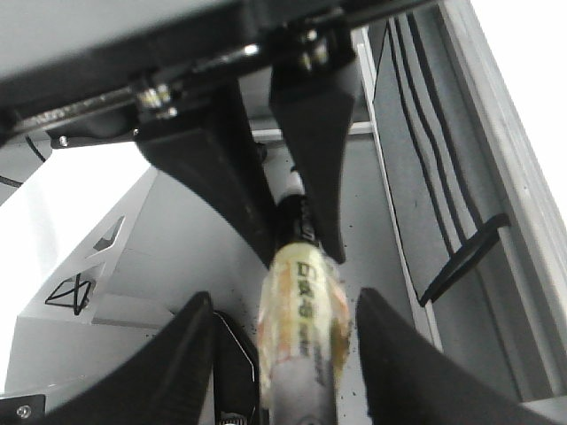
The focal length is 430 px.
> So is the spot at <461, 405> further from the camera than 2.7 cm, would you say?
yes
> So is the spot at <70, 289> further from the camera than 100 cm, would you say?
no
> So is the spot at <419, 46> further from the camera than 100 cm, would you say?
no
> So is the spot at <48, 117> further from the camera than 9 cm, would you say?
yes
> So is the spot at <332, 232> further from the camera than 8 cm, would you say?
yes
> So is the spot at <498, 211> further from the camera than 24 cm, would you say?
yes
